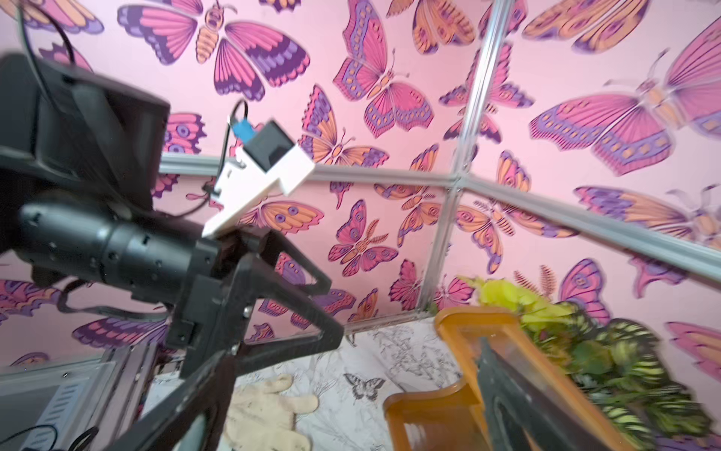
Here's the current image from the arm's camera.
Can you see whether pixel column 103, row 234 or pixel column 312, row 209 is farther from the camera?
pixel column 312, row 209
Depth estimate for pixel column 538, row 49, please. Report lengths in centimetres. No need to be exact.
53 centimeters
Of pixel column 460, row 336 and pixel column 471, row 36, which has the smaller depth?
pixel column 460, row 336
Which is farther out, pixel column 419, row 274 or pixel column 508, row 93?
pixel column 419, row 274
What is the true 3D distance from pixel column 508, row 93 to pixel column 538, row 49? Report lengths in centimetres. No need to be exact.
9 centimeters
